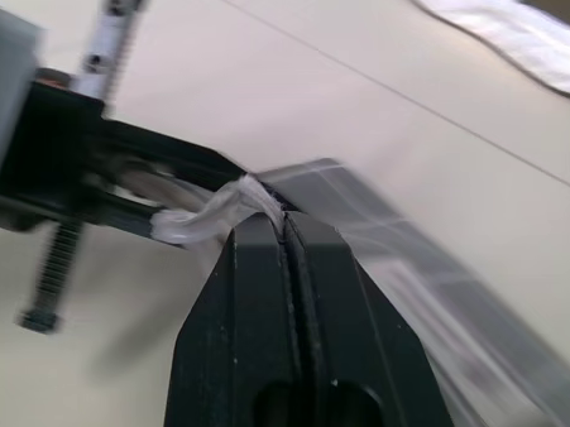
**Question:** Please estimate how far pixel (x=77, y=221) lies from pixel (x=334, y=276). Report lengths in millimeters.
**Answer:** 93 millimetres

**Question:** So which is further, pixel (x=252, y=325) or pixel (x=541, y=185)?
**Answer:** The more distant is pixel (x=541, y=185).

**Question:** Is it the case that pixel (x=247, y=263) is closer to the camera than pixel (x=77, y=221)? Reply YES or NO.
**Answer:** YES

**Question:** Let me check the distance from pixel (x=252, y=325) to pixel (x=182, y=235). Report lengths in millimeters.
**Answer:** approx 76 millimetres

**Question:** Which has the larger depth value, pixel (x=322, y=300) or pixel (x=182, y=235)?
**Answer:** It would be pixel (x=182, y=235).

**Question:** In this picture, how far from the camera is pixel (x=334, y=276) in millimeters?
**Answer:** Pixel (x=334, y=276) sits about 72 millimetres away.

